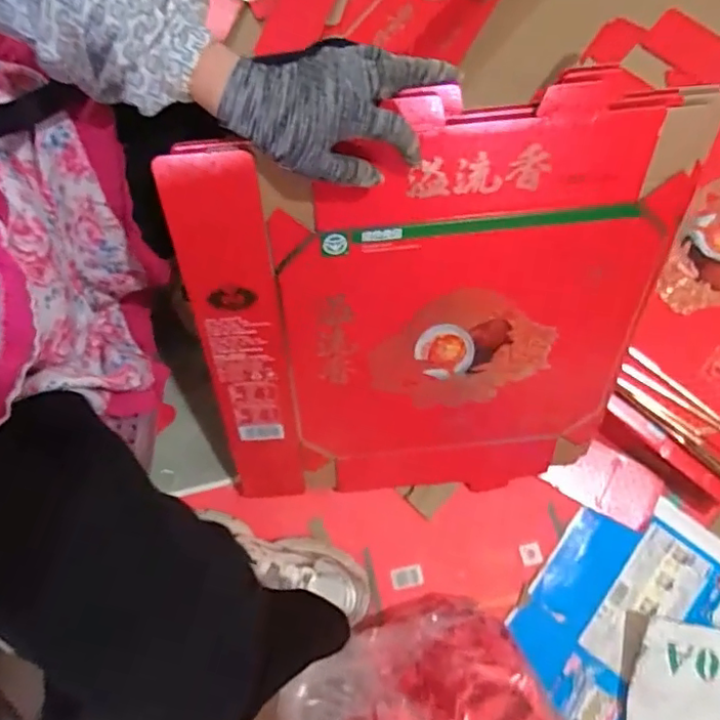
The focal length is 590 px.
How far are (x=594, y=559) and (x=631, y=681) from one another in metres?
0.139

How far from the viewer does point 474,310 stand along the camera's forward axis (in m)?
0.587

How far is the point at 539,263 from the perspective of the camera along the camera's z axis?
0.605 meters

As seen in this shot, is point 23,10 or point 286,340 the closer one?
point 23,10

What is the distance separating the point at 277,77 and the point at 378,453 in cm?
45.3

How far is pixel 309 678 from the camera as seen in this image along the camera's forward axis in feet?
2.272

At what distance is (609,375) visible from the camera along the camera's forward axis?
69.8 cm

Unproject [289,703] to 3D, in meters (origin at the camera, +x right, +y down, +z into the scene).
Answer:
(-0.081, 0.386, 0.688)

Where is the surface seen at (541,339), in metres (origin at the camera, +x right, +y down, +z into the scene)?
(0.188, -0.022, 0.626)

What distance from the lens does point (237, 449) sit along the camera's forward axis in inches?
28.25

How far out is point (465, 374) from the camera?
25.74 inches

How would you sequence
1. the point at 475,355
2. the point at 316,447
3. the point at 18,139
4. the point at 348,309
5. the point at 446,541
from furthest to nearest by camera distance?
the point at 446,541 > the point at 316,447 > the point at 475,355 > the point at 348,309 > the point at 18,139

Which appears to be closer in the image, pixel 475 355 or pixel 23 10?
pixel 23 10

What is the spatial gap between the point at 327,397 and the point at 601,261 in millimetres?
310

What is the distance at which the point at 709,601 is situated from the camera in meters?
0.792

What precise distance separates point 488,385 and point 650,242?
0.219 meters

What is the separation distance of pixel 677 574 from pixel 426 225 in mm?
599

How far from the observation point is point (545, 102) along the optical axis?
17.55 inches

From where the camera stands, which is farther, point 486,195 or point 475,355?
point 475,355

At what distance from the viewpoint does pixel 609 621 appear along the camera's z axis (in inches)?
30.87

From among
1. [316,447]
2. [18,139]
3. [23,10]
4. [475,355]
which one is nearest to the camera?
[23,10]

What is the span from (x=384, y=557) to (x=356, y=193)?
0.519m

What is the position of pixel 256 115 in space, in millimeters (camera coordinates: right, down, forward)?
(-73, -172, 404)
